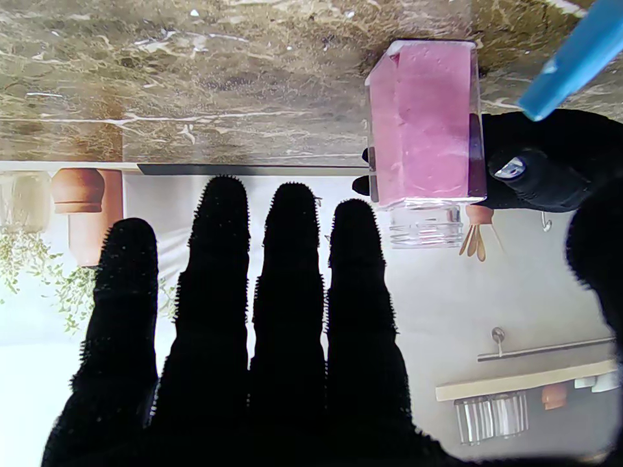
- I want the one farther from the camera, pixel 155,28 or pixel 462,128.
= pixel 462,128
- Which lies at the greater depth: pixel 85,306 or pixel 498,441?
= pixel 498,441
- What depth would a depth sensor at the camera report for pixel 396,106? In mm, please. Number only.
= 228
